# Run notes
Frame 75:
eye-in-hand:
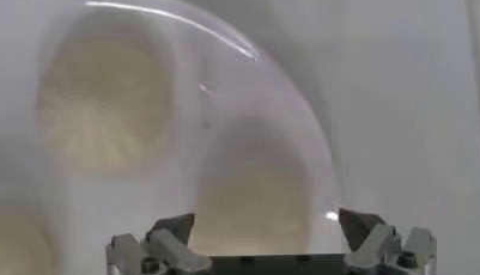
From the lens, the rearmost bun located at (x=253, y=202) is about 0.278 meters away.
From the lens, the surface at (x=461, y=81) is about 0.326 meters away.
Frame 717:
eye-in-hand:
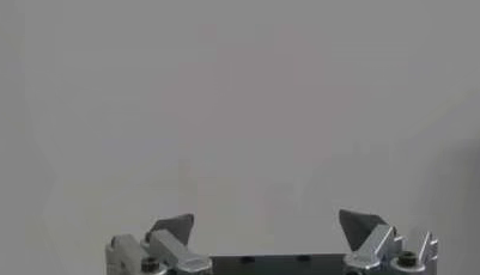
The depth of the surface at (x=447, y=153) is 0.620 meters.
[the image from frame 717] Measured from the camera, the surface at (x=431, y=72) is 0.660 meters away.
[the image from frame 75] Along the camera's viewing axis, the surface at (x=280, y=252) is 0.278 meters out.
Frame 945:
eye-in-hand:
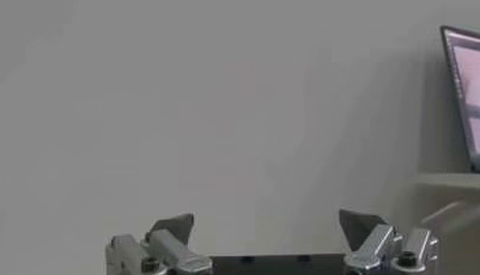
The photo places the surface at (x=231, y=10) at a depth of 0.597 meters.
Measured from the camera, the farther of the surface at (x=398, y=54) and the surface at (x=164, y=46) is the surface at (x=398, y=54).
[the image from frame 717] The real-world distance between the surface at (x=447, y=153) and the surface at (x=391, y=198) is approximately 0.128 meters.
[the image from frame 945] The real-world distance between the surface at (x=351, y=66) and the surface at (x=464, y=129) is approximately 0.197 meters.
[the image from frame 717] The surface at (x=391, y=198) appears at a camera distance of 0.588 meters.
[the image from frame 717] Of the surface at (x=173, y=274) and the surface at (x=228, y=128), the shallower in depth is the surface at (x=173, y=274).
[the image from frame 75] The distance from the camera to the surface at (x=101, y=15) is 0.257 meters.
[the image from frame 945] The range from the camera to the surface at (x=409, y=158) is 0.649 meters.
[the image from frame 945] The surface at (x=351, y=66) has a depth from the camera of 0.642 meters.
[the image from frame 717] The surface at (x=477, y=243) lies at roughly 0.581 meters from the camera.
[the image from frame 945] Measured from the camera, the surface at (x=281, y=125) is 0.601 meters away.
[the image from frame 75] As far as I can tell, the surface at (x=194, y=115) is 0.275 meters from the camera.
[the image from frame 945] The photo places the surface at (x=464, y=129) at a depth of 0.571 meters.
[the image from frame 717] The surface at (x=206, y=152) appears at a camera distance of 0.575 meters.
